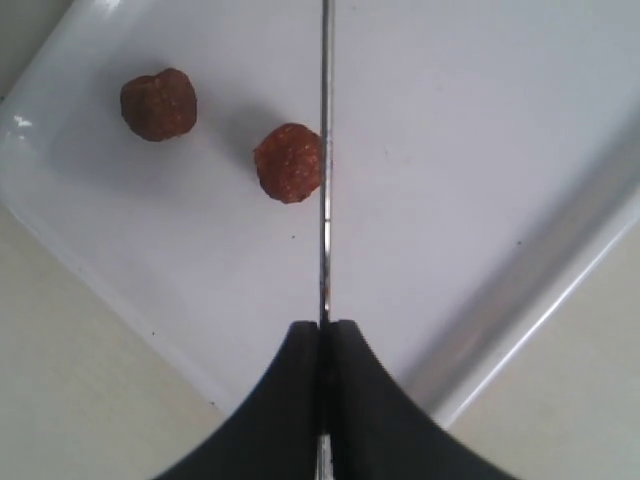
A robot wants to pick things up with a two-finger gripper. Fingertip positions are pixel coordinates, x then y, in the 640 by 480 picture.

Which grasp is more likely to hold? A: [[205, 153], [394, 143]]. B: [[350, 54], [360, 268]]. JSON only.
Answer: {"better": "A", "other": "slips"}

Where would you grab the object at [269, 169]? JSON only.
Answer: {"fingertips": [[265, 228], [329, 104]]}

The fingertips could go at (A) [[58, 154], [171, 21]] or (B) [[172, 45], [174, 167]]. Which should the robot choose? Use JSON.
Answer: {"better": "B", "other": "slips"}

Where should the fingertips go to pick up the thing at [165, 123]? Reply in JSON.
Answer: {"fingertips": [[139, 168], [194, 44]]}

